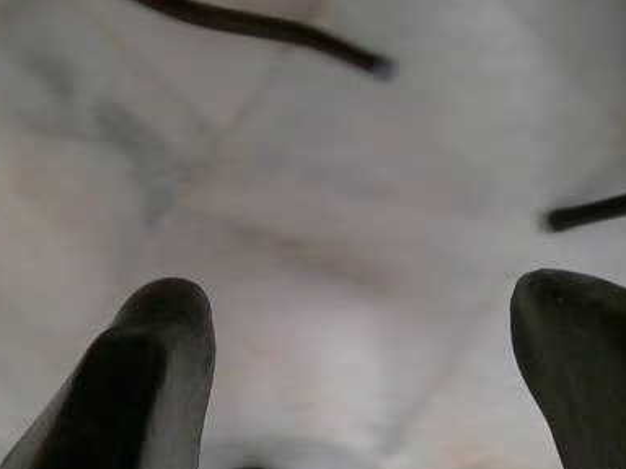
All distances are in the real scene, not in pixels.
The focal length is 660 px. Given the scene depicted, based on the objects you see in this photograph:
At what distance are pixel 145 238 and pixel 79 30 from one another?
0.918 feet

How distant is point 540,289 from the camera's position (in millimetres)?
96

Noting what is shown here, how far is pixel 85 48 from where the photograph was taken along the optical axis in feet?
2.489

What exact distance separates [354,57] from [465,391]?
374 mm

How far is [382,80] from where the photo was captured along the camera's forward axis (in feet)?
2.536

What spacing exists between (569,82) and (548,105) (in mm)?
46

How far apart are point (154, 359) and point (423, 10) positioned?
0.818 meters

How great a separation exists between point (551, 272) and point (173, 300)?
0.056 meters

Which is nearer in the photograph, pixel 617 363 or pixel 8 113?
pixel 617 363

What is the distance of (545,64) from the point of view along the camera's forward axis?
0.827 m

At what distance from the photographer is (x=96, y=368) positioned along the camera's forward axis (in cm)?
6.7

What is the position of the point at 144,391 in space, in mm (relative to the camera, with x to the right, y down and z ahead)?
(-17, 16, 64)

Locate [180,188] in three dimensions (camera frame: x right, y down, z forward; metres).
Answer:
(-0.141, -0.048, 0.690)

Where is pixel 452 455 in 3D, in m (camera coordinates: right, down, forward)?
(0.135, 0.215, 0.637)

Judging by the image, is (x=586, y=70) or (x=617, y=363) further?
(x=586, y=70)

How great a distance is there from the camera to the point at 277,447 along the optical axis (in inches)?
24.99

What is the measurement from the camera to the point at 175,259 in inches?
26.42

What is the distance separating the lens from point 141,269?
2.197 ft

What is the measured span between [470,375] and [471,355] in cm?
1.9

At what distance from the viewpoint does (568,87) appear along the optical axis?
82.2 centimetres
